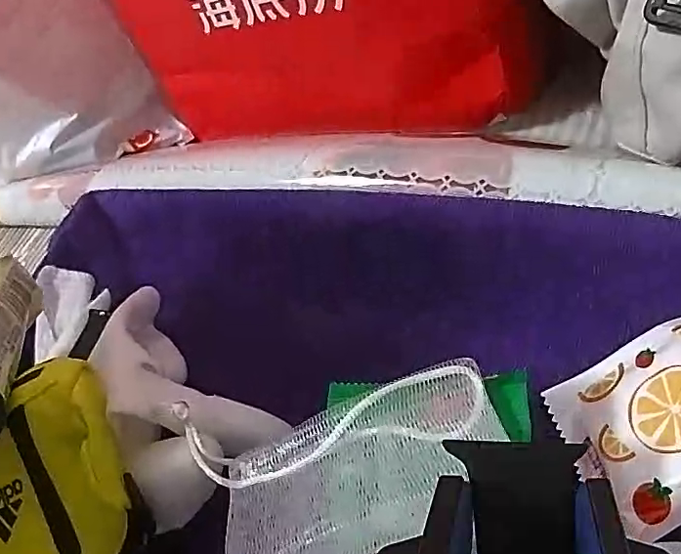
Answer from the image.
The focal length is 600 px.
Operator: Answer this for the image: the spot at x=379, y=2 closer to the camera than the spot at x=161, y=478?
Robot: No.
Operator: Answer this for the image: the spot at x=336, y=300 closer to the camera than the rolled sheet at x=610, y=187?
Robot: No.
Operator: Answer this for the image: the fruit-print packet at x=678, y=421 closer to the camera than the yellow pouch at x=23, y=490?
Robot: Yes.
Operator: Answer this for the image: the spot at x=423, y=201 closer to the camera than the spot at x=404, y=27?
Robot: Yes.
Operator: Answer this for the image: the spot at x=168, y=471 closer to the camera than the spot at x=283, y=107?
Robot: Yes.
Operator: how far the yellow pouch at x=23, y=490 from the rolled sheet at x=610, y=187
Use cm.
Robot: 22.5
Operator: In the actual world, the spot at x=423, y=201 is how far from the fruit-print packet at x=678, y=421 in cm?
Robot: 11.8
